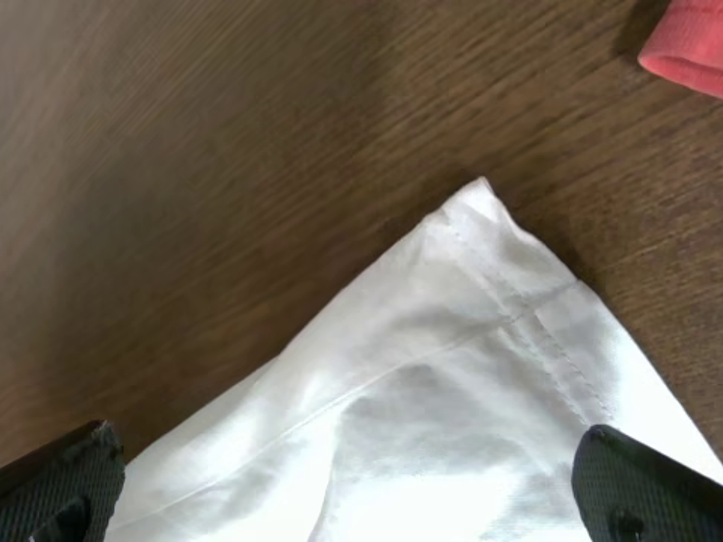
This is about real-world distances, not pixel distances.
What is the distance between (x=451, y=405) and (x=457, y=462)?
0.016m

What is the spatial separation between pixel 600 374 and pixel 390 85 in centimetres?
9.7

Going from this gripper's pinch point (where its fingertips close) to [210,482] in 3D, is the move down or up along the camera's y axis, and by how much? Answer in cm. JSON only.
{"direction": "down", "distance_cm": 4.6}

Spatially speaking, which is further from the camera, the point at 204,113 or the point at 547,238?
the point at 204,113

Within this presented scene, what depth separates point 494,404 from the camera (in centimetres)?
13.2

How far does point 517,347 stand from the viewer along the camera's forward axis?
0.128 meters

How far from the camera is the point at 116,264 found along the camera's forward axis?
0.712ft

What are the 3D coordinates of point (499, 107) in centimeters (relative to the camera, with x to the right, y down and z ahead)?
(3.6, -4.3, 12.8)

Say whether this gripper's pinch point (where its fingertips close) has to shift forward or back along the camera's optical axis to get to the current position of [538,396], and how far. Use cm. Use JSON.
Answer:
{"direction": "forward", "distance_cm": 3.1}

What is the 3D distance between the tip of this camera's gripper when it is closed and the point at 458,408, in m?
0.052

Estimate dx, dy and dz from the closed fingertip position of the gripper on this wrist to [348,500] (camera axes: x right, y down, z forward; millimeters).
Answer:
(-1, 40, 64)

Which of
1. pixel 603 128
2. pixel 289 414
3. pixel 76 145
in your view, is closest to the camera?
pixel 603 128

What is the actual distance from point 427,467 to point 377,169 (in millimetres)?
89

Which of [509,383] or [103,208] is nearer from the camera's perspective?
[509,383]

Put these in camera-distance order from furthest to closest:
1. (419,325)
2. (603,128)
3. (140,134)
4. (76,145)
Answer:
(76,145), (140,134), (419,325), (603,128)

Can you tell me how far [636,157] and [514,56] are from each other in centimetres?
4.0

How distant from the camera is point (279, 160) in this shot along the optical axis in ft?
0.546

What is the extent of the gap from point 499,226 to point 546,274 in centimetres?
1.7

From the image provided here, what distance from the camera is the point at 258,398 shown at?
0.554ft

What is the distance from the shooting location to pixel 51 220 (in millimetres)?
244

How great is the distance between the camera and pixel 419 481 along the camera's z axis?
0.477 ft

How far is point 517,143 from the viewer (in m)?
0.126

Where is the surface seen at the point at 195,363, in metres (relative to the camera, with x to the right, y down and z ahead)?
(-0.067, 0.037, 0.194)

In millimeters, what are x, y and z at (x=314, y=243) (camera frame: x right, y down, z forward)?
(-16, -9, 161)

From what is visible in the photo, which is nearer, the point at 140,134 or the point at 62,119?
the point at 140,134

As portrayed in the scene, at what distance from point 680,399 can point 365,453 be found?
0.087 metres

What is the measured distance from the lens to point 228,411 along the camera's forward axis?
0.578 feet
